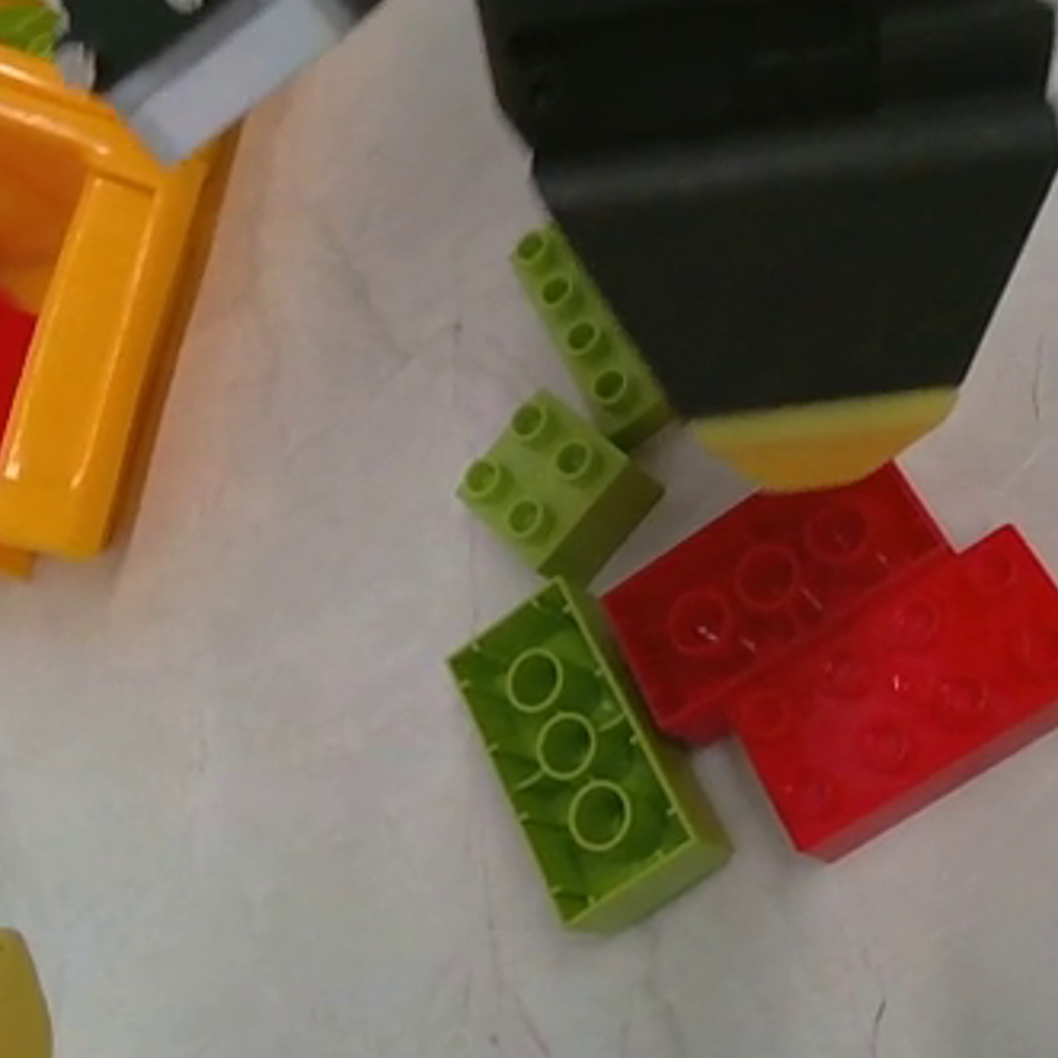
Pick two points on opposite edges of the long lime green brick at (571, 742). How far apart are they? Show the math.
Real span ≈ 6.6 cm
Edge pixels: (506, 618), (658, 906)
Apparent span = √((658 − 506)² + (906 − 618)²) = 326 px
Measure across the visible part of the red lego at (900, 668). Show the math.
Real span ≈ 3.5 cm
Edge pixels: (864, 609), (967, 779)
Apparent span = √((967 − 864)² + (779 − 609)²) = 199 px
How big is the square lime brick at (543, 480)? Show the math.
Real span ≈ 3.6 cm
Edge pixels: (498, 441), (618, 546)
Apparent span = √((618 − 498)² + (546 − 441)²) = 159 px
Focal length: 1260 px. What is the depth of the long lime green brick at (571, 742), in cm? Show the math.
Depth = focal length × real span ÷ apparent span = 1260 × 6.6 ÷ 326 = 25.5 cm
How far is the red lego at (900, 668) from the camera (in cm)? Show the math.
Depth = focal length × real span ÷ apparent span = 1260 × 3.5 ÷ 199 = 22.2 cm
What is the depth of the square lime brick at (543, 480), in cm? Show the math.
Depth = focal length × real span ÷ apparent span = 1260 × 3.6 ÷ 159 = 28.5 cm
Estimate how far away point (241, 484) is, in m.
0.341
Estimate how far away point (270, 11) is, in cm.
15.5
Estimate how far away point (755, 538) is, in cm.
24.5
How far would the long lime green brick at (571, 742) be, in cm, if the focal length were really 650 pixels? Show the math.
Depth = focal length × real span ÷ apparent span = 650 × 6.6 ÷ 326 = 13.2 cm
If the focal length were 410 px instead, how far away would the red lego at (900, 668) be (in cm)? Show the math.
Depth = focal length × real span ÷ apparent span = 410 × 3.5 ÷ 199 = 7.2 cm
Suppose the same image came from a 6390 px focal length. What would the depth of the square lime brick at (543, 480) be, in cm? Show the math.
Depth = focal length × real span ÷ apparent span = 6390 × 3.6 ÷ 159 = 144.7 cm
